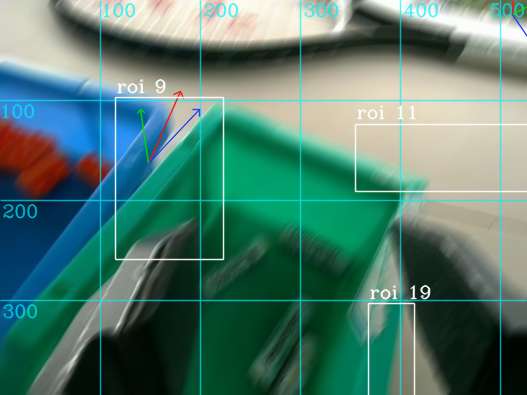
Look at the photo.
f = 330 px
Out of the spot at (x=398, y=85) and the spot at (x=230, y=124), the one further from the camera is the spot at (x=398, y=85).
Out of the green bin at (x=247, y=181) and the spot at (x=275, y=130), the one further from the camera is the green bin at (x=247, y=181).
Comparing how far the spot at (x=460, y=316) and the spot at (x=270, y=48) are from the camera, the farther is the spot at (x=270, y=48).
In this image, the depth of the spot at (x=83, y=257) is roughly 123 mm.
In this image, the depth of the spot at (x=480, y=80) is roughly 371 mm.
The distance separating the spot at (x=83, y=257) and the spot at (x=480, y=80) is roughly 437 mm.
